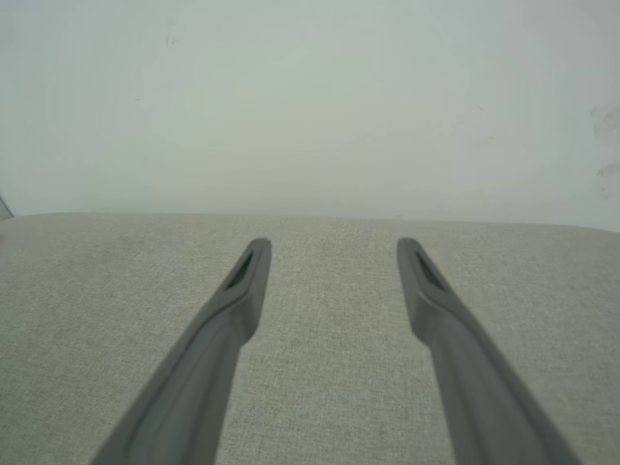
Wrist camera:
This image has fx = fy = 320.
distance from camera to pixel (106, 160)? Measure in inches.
Close to 27.9 in.
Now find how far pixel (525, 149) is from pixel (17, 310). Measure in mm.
They're about 734 mm apart.
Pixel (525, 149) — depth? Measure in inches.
Looks like 19.8 in.
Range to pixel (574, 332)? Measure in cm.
Pixel (574, 332) sits about 25.2 cm away.
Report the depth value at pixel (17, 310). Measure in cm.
Depth: 34.4 cm.
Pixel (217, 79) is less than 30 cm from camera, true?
No.
